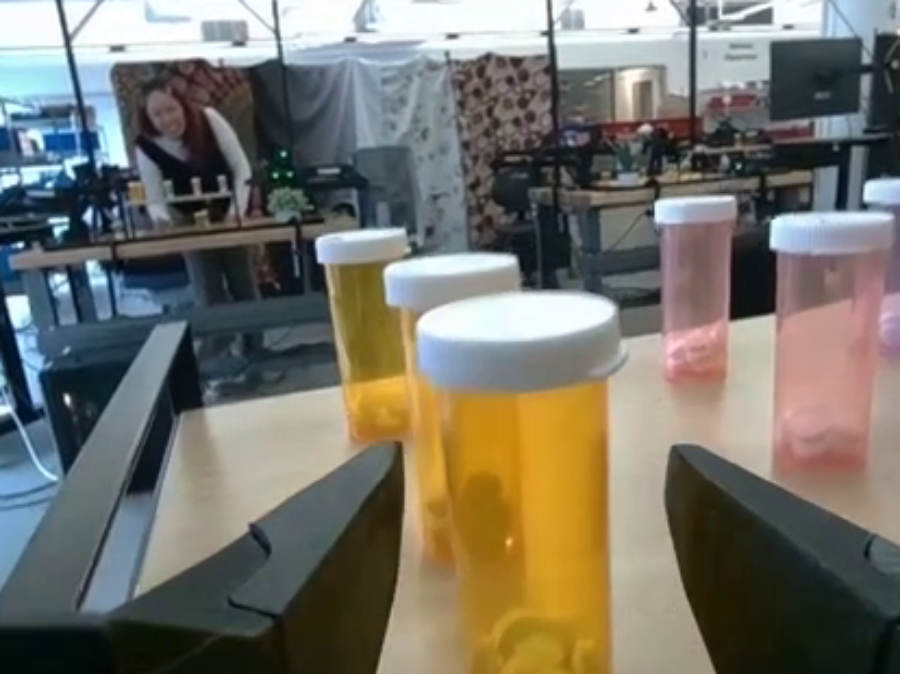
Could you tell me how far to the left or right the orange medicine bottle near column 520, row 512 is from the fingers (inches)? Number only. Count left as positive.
0.2
